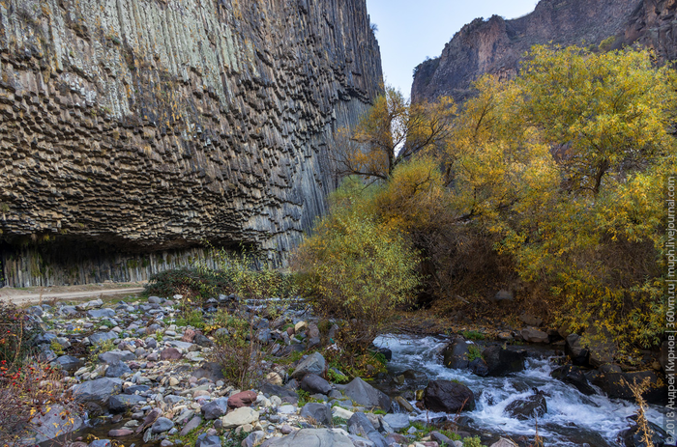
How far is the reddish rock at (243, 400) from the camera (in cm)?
494.5
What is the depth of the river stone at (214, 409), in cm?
464.8
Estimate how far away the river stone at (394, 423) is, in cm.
556.2
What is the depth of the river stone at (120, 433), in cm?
440.6
